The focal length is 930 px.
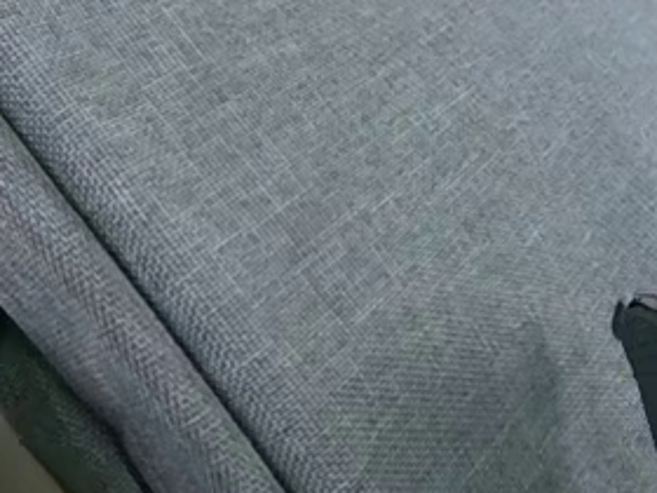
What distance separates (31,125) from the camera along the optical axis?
8.5cm

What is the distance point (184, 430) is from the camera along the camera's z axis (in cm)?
8.2

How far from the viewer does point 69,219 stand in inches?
3.29

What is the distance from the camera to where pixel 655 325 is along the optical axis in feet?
0.32

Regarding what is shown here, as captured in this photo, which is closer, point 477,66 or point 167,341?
point 167,341

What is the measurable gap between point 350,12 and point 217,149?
1.40 inches

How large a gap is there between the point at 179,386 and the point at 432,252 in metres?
0.04

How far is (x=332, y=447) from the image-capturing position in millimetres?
87

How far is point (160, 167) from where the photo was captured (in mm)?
91

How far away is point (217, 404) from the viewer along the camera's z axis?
8.3 centimetres

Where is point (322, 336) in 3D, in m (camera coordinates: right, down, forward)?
(-0.001, 0.009, 0.093)

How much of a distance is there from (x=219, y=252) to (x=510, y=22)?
81mm

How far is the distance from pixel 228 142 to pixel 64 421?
0.03 meters

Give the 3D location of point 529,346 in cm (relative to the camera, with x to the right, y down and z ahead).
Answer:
(2.3, 1.2, 11.2)

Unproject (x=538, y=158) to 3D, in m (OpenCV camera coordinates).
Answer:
(0.029, -0.012, 0.134)

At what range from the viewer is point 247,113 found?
0.331 feet

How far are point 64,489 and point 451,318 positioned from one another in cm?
4.7

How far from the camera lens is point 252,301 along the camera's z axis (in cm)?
9.0

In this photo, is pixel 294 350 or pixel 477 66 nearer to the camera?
pixel 294 350

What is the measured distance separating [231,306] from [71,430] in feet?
0.07
